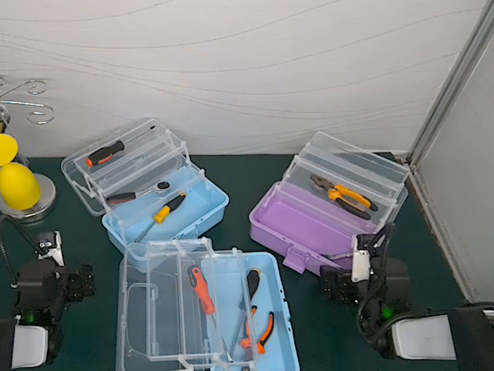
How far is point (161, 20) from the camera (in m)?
0.949
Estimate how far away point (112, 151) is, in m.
1.054
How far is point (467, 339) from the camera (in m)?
0.512
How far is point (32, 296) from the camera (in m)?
0.726
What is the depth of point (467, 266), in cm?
108.8
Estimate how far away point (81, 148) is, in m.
1.076
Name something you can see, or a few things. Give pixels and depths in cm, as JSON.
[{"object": "orange black pliers", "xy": [349, 200], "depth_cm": 105.8}, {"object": "orange black screwdriver in lid", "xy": [103, 156], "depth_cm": 103.5}, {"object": "yellow cone on metal stand", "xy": [23, 195], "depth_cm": 97.1}]
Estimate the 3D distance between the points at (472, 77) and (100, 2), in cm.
84.6
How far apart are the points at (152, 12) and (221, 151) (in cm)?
41.0
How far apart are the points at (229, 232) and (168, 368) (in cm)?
39.6
